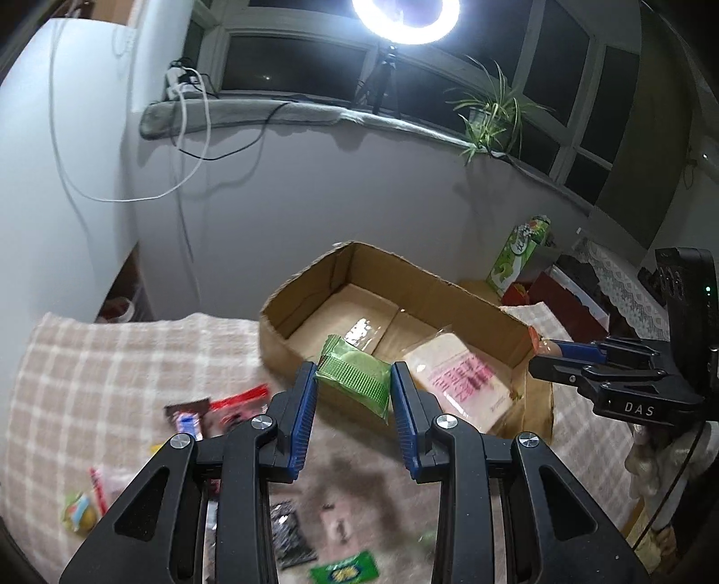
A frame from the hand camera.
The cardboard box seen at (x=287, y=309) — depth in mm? 250
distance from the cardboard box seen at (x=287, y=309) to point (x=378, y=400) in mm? 161
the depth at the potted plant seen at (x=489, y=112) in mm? 517
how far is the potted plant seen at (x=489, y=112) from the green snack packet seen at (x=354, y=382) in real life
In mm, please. 729
